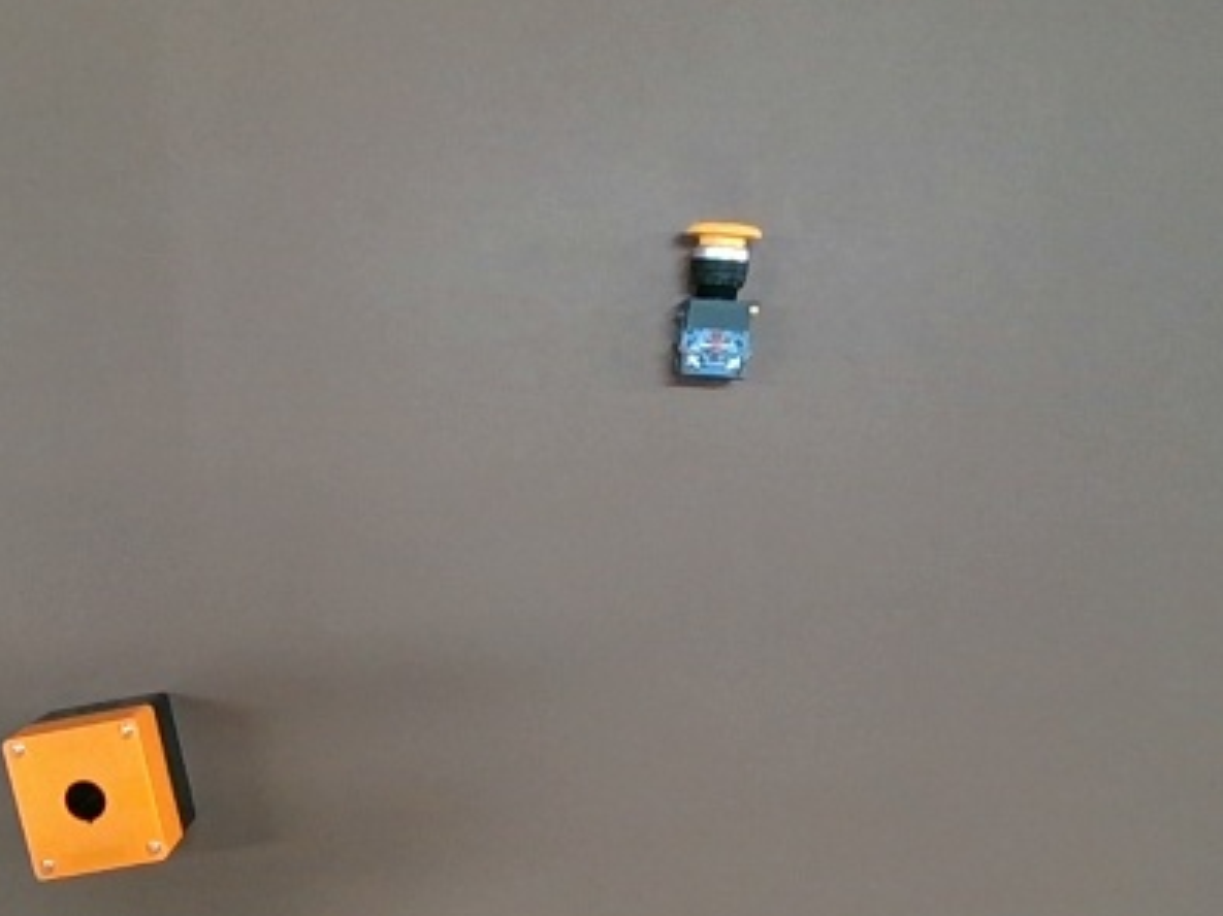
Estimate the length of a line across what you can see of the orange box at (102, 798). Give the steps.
Physical span ≈ 8.4 cm
Edges: (82, 709), (117, 866)
Span in the image = √((117 − 82)² + (866 − 709)²) = 161 px
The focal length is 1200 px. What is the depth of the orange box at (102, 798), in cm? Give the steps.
Distance = focal length × physical span / span in the image = 1200 × 8.4 / 161 = 62.6 cm
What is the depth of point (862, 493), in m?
0.650
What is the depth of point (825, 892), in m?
0.689
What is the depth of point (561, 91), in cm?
61.7
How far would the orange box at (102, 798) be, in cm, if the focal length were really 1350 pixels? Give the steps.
Distance = focal length × physical span / span in the image = 1350 × 8.4 / 161 = 70.4 cm
